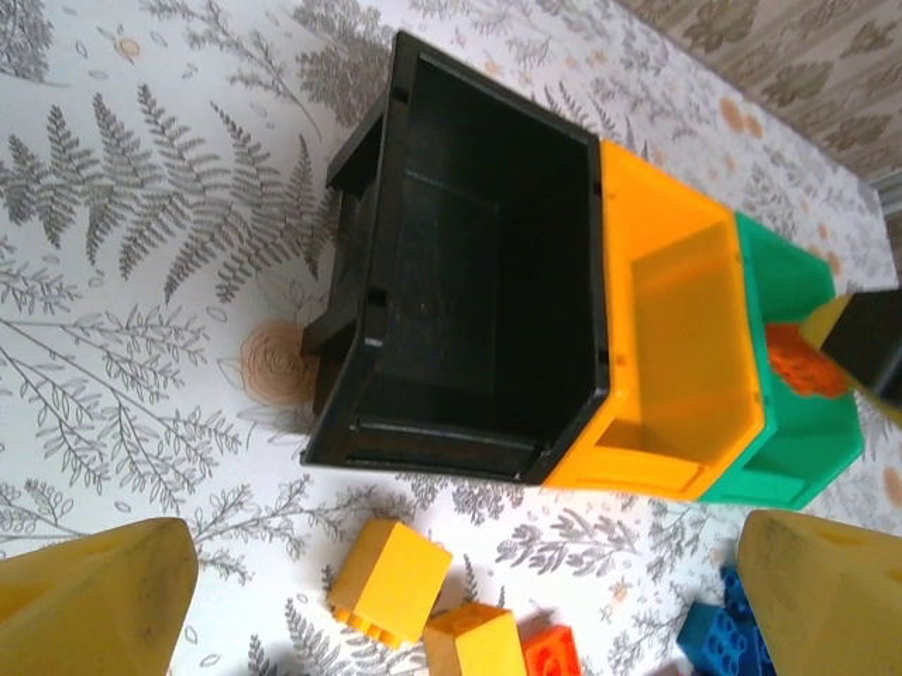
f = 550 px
If you stood behind the lens, would the yellow brick near x=384, y=595 be on your right compared to the blue brick near x=712, y=641? No.
For an arm entering from the right edge of the camera's view, which of the blue brick near x=712, y=641 or the yellow brick near x=384, y=595 is first in line? The blue brick.
